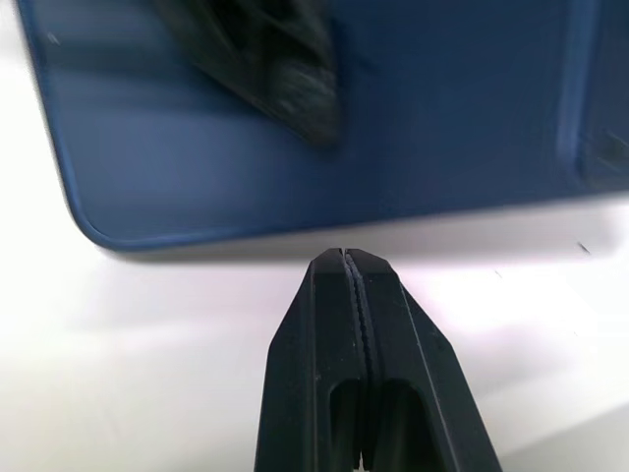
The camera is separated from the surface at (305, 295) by 0.07 meters.
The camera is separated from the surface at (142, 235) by 0.09 meters.
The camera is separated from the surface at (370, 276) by 0.08 meters.
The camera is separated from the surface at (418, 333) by 0.07 meters.
